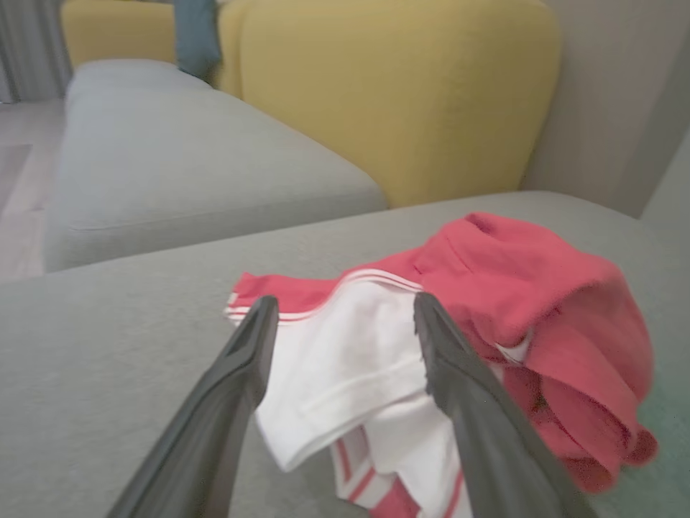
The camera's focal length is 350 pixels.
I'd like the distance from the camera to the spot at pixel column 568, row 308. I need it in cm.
That's 17.0 centimeters.
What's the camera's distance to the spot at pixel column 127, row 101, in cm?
Estimated at 99.8 centimeters.
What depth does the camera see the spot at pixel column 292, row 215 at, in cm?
58.3 centimeters or so.
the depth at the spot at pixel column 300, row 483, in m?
The spot at pixel column 300, row 483 sits about 0.167 meters away.
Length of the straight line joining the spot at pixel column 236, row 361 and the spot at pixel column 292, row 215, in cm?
It's about 51.8 centimeters.
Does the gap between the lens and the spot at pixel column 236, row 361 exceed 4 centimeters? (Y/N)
Y
